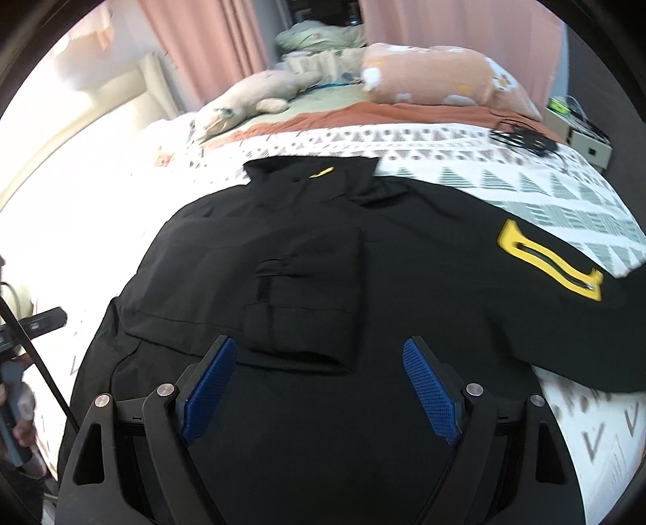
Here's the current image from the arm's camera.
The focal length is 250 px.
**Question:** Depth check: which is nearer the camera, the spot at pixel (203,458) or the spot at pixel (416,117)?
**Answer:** the spot at pixel (203,458)

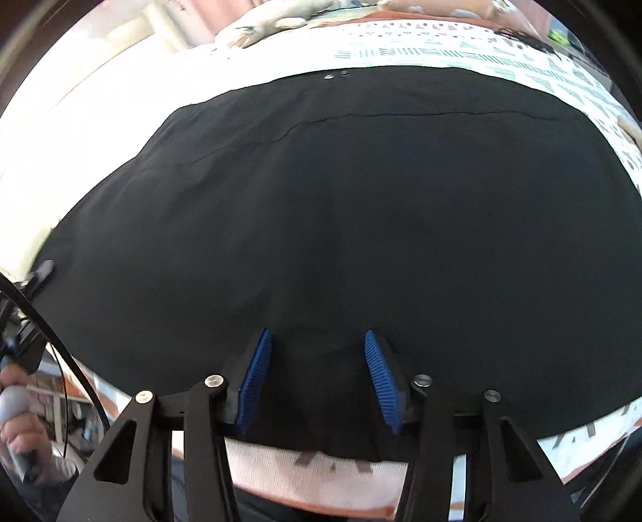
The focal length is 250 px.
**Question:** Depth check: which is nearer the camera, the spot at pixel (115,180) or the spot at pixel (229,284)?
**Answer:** the spot at pixel (229,284)

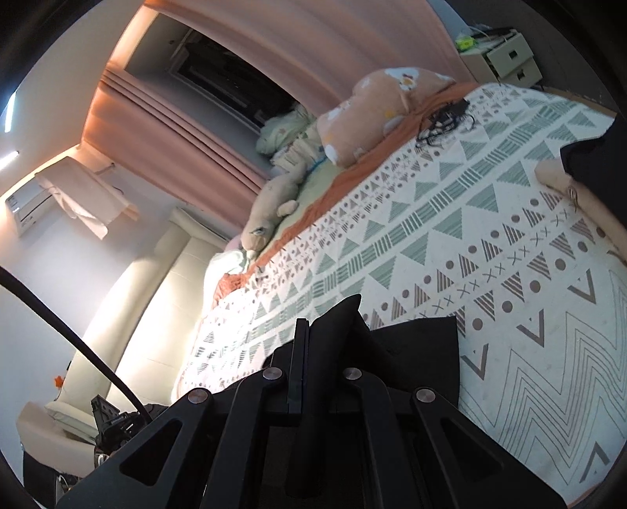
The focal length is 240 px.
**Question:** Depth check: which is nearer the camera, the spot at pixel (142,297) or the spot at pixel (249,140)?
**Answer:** the spot at pixel (142,297)

